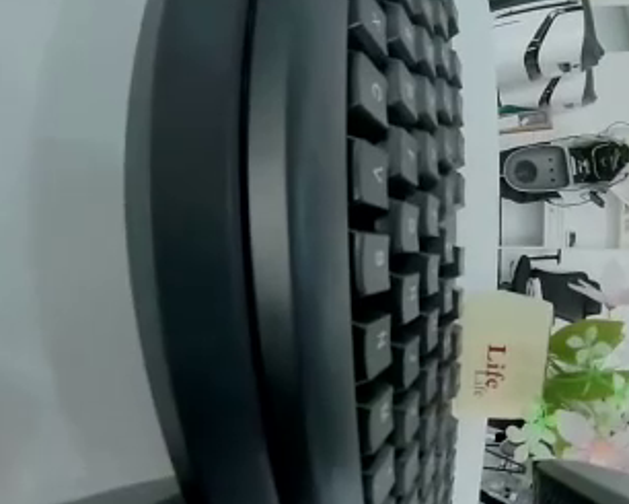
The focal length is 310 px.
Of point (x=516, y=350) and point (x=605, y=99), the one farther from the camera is point (x=605, y=99).
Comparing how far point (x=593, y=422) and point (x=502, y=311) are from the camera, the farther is point (x=502, y=311).
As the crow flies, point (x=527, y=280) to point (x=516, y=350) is 261cm.
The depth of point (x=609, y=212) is 190cm.
